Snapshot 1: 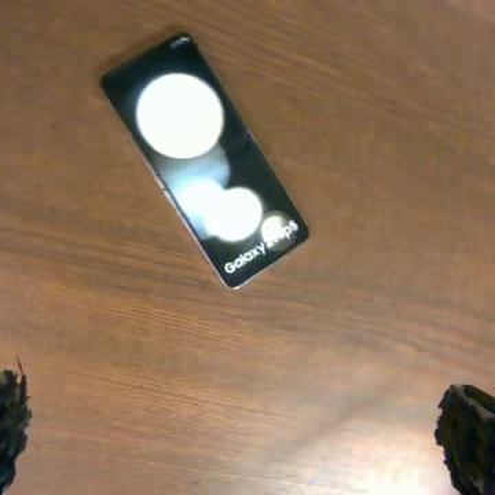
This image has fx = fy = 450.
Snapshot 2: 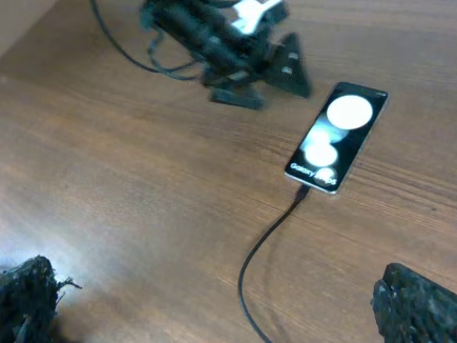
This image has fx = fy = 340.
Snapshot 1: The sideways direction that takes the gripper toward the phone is left.
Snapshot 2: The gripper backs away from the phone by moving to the left.
